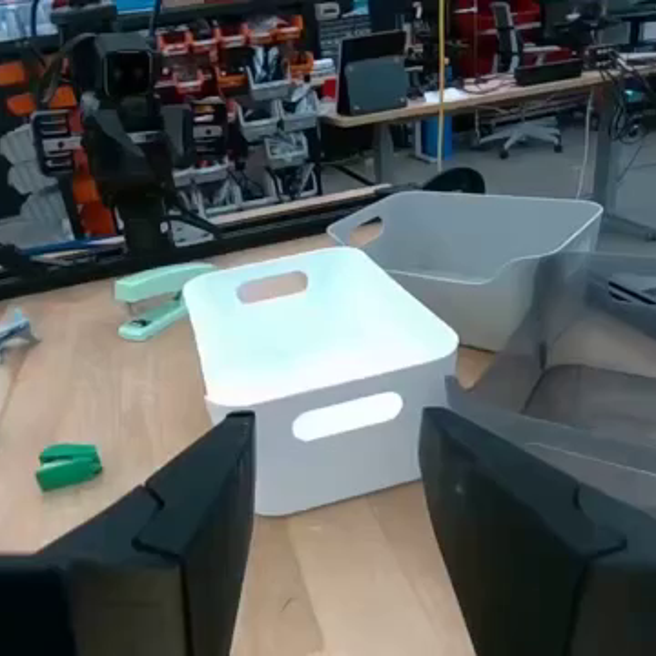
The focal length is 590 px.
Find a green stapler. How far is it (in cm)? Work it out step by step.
Pixel: (144, 290)
Edges: (161, 269), (170, 322)
Span in pixels = sqrt((170 - 161)**2 + (322 - 269)**2) = 54 px
Real span ~ 5.3 cm
Depth = focal length * real span / span in pixels = 590 * 5.3 / 54 = 57.9 cm
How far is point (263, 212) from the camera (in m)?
0.837
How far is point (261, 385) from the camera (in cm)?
44.4
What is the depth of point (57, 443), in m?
0.424
